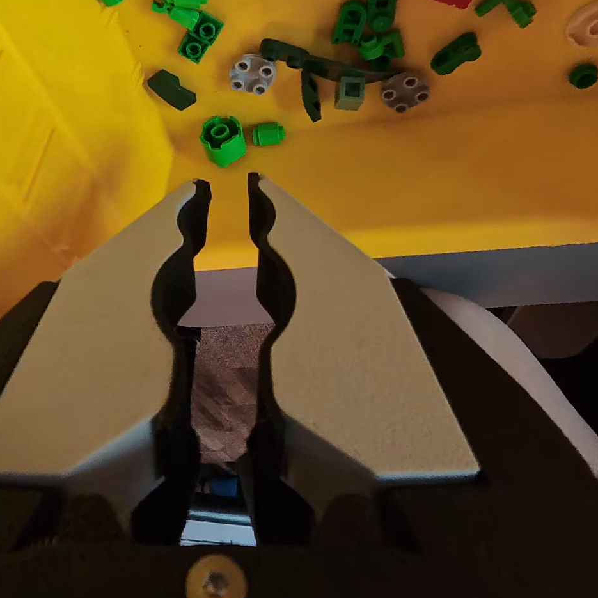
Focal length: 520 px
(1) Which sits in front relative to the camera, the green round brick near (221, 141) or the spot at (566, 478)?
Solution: the spot at (566, 478)
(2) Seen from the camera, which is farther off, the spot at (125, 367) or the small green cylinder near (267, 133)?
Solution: It would be the small green cylinder near (267, 133).
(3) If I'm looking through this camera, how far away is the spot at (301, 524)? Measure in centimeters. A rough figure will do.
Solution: That's 30 cm.
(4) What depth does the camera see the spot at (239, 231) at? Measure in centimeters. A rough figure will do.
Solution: The camera is 17 cm from the spot at (239, 231).
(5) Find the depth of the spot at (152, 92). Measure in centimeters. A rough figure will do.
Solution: I'd estimate 17 cm.
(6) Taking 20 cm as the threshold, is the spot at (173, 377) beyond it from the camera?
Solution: No.
